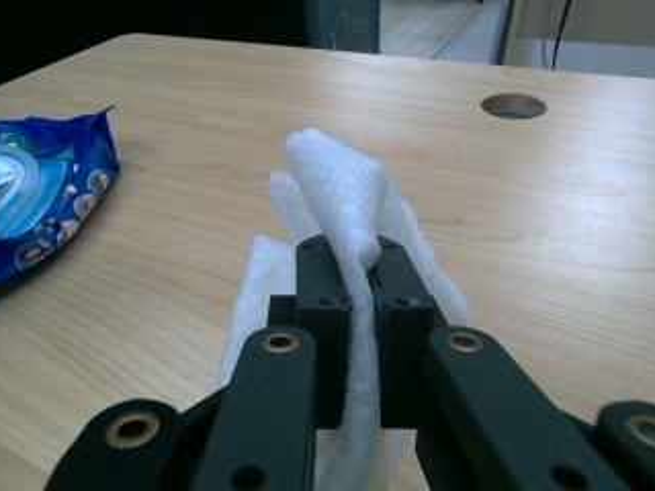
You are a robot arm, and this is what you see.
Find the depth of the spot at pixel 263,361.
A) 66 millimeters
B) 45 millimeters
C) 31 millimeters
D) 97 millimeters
A)
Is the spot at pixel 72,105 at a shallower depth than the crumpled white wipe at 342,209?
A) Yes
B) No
B)
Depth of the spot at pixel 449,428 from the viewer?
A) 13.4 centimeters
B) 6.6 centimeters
B)
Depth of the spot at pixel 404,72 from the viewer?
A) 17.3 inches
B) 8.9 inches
A)
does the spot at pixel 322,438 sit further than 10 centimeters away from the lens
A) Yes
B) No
B)
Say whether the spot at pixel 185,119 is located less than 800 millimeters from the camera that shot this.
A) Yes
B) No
A)
